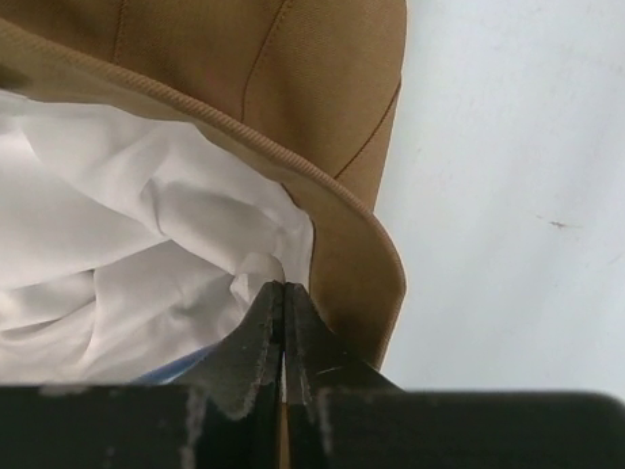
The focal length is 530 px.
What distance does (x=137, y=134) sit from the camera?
148 millimetres

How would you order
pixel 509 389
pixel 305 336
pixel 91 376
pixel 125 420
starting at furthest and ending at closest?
1. pixel 509 389
2. pixel 91 376
3. pixel 305 336
4. pixel 125 420

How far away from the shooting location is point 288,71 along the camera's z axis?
0.543 feet

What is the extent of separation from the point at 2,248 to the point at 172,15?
0.09m

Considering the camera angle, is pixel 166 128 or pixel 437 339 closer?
pixel 166 128

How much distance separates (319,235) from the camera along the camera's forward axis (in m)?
0.15

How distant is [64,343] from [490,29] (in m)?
0.19

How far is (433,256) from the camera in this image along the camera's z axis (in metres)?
0.23

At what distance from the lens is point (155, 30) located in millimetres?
158

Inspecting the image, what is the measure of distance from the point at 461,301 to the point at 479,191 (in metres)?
0.05

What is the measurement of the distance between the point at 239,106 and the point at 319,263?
58 mm

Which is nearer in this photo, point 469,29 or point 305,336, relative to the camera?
point 305,336

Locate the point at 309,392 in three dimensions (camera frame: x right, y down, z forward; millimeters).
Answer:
(0, 23, 76)

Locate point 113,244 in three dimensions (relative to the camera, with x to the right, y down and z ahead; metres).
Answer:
(-0.062, 0.003, 0.162)

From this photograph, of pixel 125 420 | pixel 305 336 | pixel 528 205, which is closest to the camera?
pixel 125 420

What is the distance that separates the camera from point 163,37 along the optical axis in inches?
6.25

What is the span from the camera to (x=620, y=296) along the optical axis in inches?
9.92

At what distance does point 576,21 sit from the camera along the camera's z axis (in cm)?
20.9

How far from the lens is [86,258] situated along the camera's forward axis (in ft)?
0.52

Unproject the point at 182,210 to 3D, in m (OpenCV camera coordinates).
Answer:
(-0.040, -0.007, 0.161)

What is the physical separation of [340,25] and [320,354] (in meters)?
0.11

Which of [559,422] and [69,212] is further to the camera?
[69,212]

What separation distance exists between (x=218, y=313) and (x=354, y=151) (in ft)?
0.25
